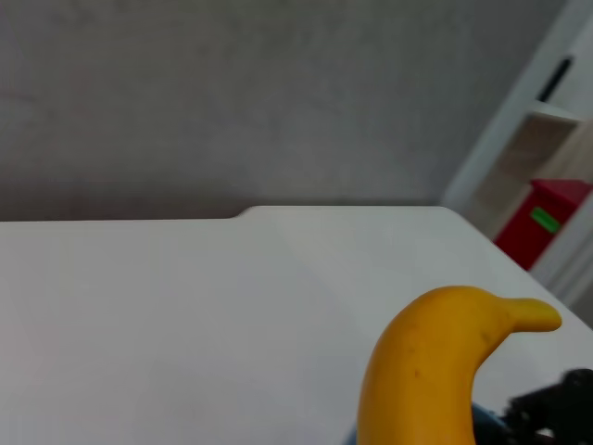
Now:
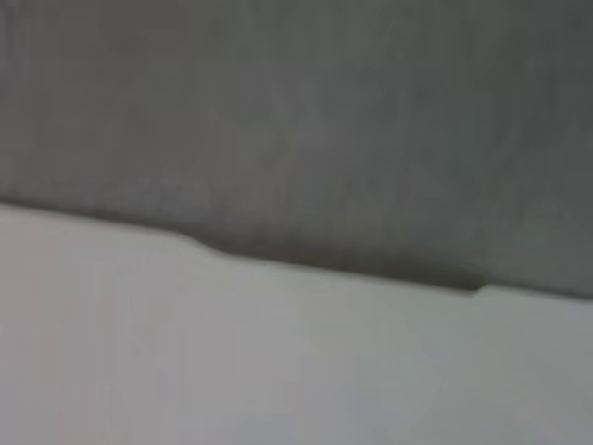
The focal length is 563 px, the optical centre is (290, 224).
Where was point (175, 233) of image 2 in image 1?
out of view
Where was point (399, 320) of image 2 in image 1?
[128, 251]
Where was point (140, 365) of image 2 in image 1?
out of view
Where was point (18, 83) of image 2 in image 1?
out of view
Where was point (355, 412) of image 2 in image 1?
[37, 386]
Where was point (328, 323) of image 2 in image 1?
[19, 274]
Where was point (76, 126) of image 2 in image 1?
out of view
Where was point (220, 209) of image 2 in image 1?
out of view
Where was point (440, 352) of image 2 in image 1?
[175, 282]
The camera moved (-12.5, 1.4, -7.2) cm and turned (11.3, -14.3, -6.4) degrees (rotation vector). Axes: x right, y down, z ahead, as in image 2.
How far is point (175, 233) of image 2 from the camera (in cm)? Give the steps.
In image 1: out of view, so can't triangulate
Depth by eye ~ 51.9 cm
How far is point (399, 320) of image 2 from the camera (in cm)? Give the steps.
In image 1: (128, 251)
Lens distortion: small
Without the rotation = (128, 251) rotated by (-11.3, 14.3, 6.4) degrees = (263, 351)
Parallax in x = 263 - 399 = -136 px
Pixels from centre = 263 - 290 = -27 px
Depth = (focal length * move right - pixels from centre * move ahead) / parallax = (563 * (-12.5) - (-27) * (-7.2)) / (-136) = (-7037.5 - 194.4) / (-136) = -7231.9 / (-136) = 53.2 cm
